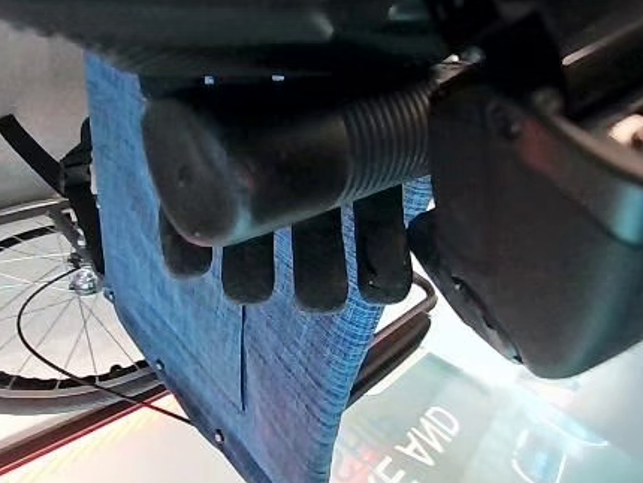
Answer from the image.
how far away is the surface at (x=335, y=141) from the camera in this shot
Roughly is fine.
About 9 cm from the camera.

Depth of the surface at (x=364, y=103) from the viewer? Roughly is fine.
9 cm or so.

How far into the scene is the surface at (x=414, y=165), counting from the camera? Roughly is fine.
That's 10 cm.

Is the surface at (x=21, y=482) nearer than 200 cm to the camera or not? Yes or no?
Yes

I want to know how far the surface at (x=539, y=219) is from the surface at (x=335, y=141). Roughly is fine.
They're about 4 cm apart.

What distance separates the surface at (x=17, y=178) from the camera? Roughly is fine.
About 81 cm.

